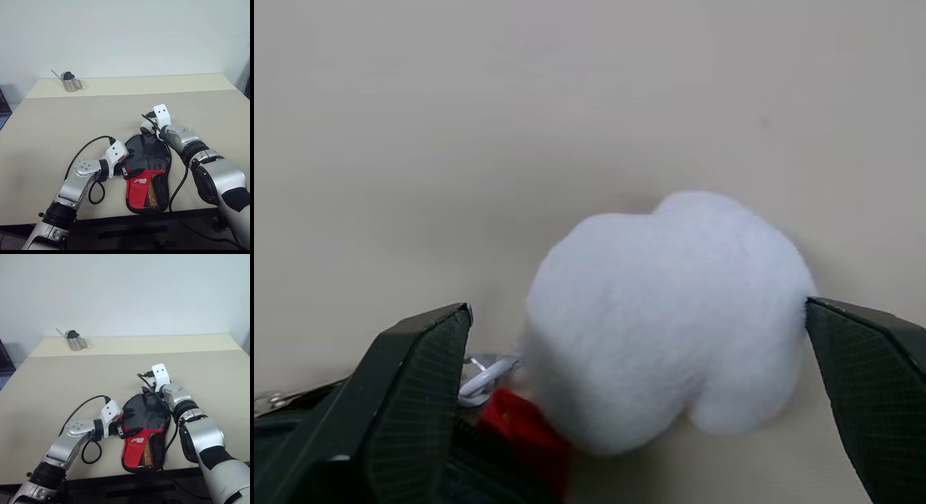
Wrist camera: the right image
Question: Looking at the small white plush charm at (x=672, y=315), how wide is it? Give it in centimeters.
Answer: 4.1 cm

